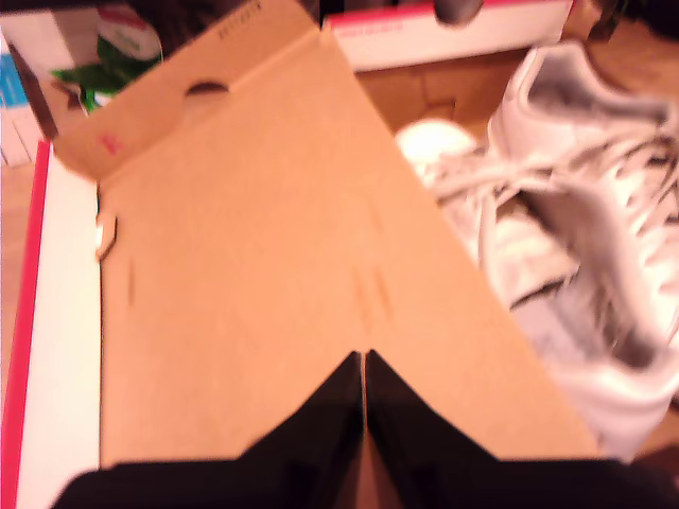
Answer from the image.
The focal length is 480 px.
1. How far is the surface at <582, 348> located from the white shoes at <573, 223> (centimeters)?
6.7
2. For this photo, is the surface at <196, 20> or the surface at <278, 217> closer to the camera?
surface at <278, 217>
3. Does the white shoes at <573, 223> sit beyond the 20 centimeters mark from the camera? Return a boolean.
True
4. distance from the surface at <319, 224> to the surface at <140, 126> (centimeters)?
19.7
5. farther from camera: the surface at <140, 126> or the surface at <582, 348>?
surface at <140, 126>
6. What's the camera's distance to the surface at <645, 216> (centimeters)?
27.4
